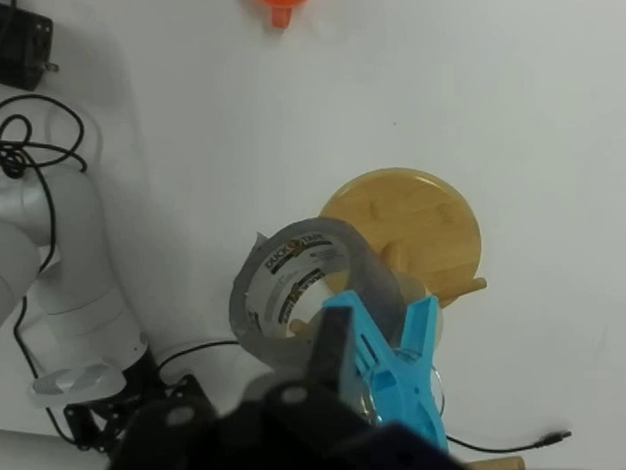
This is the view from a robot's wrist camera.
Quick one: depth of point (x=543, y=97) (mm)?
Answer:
It's about 555 mm away.
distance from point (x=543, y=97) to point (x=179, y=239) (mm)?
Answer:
Roughly 380 mm in a straight line.
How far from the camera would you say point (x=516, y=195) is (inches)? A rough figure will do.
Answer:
24 in from the camera.
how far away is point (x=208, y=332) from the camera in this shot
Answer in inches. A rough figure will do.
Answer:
29 in, roughly.
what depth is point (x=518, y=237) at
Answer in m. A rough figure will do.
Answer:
0.62 m, roughly.
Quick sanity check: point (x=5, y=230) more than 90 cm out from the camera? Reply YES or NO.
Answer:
NO
